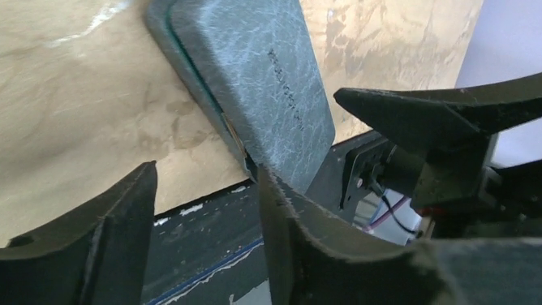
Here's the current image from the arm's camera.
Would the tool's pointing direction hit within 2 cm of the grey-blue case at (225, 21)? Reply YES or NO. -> NO.
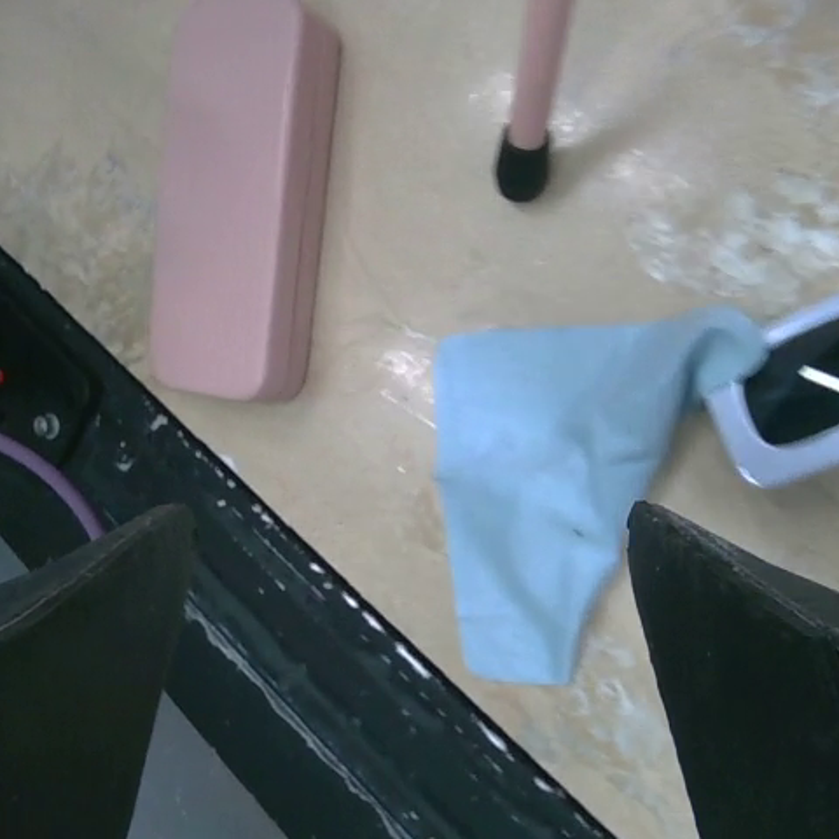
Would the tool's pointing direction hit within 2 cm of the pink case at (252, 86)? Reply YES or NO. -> NO.
